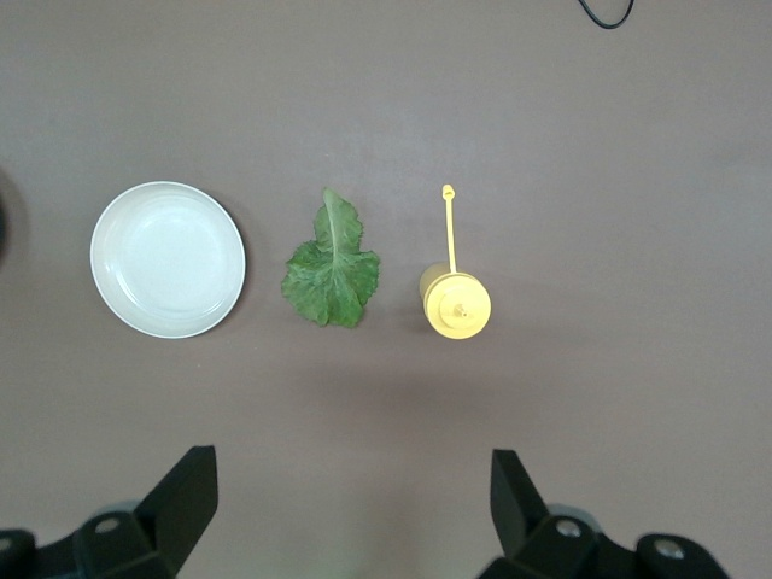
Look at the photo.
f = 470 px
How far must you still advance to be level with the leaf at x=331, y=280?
0.441 m.
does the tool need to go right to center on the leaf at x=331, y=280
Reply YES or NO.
NO.
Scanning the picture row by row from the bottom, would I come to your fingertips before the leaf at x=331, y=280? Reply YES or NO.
YES.
